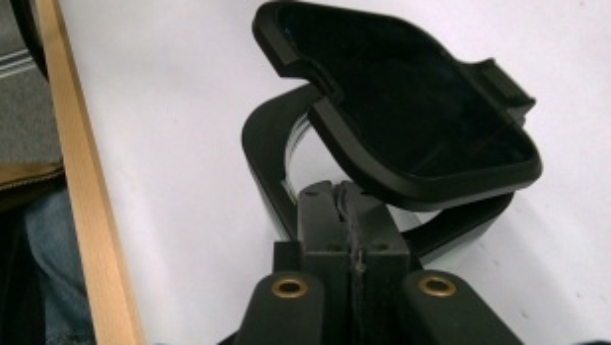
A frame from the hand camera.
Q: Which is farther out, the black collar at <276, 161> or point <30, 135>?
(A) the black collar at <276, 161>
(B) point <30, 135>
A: B
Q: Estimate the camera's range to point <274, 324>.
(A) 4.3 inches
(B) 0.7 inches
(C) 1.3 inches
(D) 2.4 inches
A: D
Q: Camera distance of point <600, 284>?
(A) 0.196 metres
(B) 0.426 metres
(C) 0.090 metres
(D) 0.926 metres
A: A
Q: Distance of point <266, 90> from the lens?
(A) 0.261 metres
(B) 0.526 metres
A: A
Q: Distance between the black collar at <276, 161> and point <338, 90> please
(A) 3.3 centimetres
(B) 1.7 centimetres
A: A
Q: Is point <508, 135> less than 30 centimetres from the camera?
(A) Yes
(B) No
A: A
